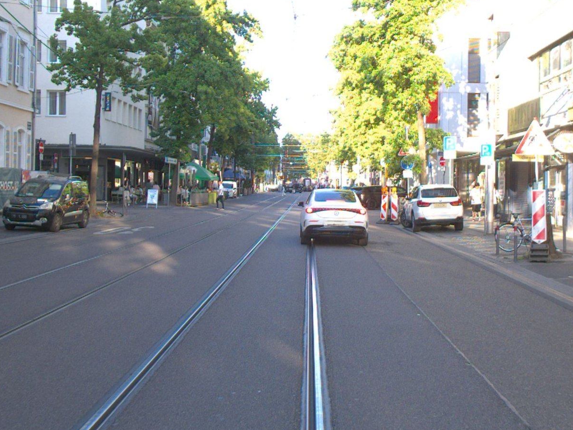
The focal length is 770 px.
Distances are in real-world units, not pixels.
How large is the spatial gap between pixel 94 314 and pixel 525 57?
26.5m

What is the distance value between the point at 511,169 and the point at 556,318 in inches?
1070

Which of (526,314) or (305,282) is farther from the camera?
(305,282)

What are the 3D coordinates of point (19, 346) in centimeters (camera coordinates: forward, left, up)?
(756, 255, -119)

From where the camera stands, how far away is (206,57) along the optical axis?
5392 cm

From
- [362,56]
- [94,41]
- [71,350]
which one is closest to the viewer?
[71,350]

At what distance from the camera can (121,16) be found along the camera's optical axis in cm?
3584

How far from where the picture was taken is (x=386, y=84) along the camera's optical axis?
37628 mm

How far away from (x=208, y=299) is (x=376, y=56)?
93.2ft

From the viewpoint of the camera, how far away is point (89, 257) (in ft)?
54.4

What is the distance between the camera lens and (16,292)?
11261mm

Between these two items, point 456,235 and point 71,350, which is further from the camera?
point 456,235

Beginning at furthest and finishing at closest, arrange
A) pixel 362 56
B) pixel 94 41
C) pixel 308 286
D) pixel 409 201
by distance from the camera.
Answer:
pixel 362 56 > pixel 94 41 > pixel 409 201 > pixel 308 286

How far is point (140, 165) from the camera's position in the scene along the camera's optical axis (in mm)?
64234

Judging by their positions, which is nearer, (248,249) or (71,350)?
(71,350)

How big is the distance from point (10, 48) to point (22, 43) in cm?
213

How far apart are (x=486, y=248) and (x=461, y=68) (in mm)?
32044

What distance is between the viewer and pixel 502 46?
35.7m

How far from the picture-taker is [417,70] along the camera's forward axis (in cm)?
3425

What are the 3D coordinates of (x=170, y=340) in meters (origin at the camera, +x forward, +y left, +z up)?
(7.78, 1.15, -1.19)

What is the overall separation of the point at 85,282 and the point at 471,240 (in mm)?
14105

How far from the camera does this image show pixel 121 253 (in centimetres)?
1749

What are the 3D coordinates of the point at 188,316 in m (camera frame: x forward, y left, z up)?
(9.26, 1.15, -1.14)
